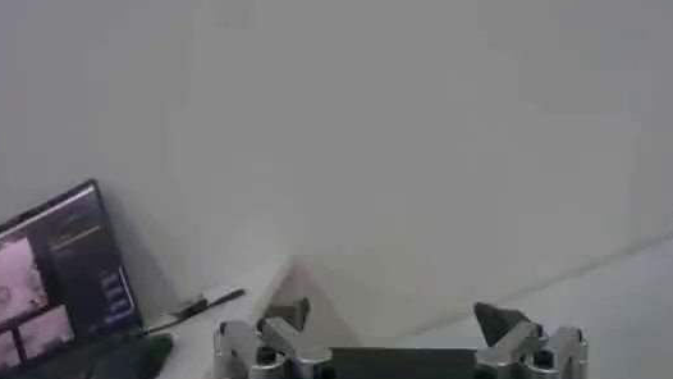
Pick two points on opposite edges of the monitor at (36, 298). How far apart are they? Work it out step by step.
Real size ≈ 24.6 cm
Edge pixels: (7, 222), (57, 354)
Apparent size = √((57 - 7)² + (354 - 222)²) = 141 px
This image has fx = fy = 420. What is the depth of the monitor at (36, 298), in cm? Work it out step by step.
Depth = focal length · real size / apparent size = 420 · 24.6 / 141 = 73.3 cm
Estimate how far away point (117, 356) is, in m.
0.448
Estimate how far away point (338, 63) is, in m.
0.604
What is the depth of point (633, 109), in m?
0.578
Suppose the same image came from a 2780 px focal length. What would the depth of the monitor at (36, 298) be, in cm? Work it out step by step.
Depth = focal length · real size / apparent size = 2780 · 24.6 / 141 = 485.0 cm
